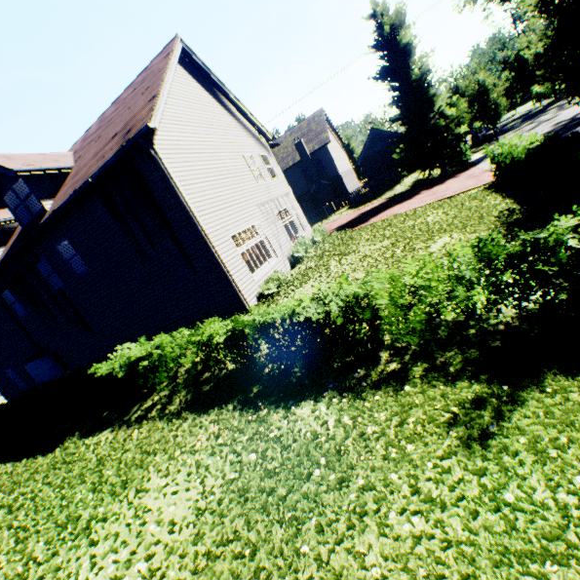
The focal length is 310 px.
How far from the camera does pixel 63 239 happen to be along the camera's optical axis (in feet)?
43.0

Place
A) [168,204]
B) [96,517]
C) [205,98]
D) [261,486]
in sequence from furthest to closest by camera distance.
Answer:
[205,98]
[168,204]
[96,517]
[261,486]

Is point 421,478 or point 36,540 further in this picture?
point 36,540

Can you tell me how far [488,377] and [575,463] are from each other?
4.76ft

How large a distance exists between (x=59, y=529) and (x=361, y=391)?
18.1ft

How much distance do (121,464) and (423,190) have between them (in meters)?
24.7

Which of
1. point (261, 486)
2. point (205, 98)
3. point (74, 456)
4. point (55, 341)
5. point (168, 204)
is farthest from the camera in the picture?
point (55, 341)

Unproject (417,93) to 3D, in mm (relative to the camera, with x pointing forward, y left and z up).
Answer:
(24199, -10047, 15516)

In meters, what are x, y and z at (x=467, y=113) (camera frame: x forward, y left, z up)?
(26.86, -15.49, 15.43)

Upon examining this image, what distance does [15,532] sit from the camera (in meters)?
5.74

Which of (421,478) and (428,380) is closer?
(421,478)

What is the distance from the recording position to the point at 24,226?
45.7ft

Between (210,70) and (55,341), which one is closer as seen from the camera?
(210,70)

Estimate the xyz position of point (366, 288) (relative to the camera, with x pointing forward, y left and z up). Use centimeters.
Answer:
(583, -142, 4)

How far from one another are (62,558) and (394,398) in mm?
5527

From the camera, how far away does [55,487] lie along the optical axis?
675 cm

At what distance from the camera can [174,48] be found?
497 inches

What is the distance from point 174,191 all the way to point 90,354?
10.5 m

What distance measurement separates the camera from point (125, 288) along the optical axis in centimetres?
1321

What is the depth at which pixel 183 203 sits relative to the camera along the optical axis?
34.6ft

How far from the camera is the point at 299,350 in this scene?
6578mm

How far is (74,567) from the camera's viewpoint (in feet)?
14.4

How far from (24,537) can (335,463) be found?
5686 millimetres
